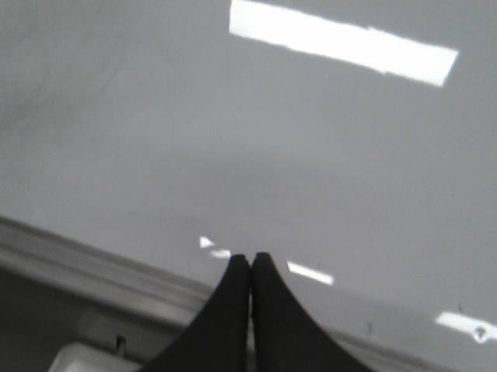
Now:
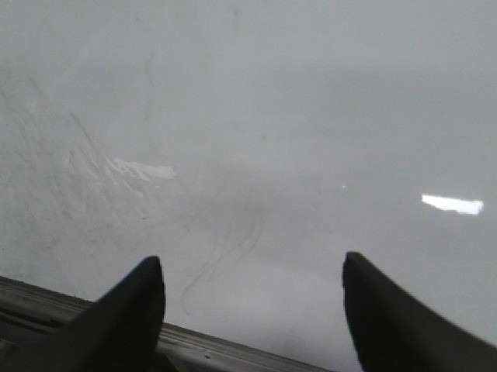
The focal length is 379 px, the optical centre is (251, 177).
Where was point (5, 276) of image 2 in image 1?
out of view
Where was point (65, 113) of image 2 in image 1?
out of view
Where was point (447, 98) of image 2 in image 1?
out of view
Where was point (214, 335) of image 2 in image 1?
[14, 216]
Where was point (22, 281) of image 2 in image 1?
out of view
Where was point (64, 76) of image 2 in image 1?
out of view
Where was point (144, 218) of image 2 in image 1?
out of view
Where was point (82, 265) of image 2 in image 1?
out of view
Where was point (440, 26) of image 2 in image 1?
out of view
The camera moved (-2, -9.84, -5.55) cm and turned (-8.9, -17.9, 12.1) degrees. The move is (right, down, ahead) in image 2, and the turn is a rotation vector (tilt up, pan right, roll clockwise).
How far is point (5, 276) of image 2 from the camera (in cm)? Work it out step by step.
In image 1: out of view, so can't triangulate
Depth ≈ 31.1 cm
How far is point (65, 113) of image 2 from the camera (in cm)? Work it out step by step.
In image 1: out of view, so can't triangulate
Depth ≈ 28.3 cm
